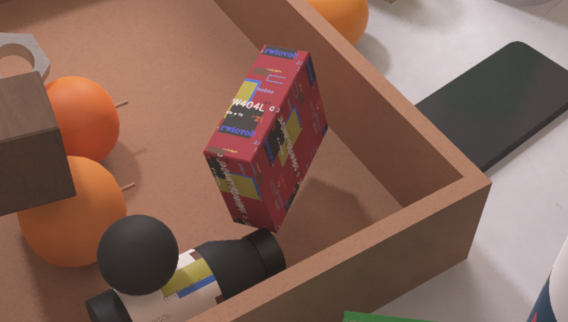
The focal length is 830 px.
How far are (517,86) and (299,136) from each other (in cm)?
21.1

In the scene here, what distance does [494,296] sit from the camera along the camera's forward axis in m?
0.508

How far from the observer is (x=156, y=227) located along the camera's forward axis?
431 millimetres

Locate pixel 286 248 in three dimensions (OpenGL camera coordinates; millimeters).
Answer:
(2, -55, -524)

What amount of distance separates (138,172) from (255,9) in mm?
157

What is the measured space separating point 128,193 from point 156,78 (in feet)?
0.365

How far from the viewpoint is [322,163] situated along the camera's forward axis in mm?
573

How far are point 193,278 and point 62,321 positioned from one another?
0.089m

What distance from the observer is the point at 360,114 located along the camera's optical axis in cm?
54.8

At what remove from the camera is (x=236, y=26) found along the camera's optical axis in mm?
667

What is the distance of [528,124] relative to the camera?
0.596 metres

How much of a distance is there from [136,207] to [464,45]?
296mm

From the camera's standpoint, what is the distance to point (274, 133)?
462mm

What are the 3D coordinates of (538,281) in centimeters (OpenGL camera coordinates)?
(15.9, -7.5, -51.7)

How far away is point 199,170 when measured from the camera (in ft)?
1.853

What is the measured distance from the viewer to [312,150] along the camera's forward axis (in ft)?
1.710

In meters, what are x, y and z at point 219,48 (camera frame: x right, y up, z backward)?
(-0.050, 0.088, -0.649)
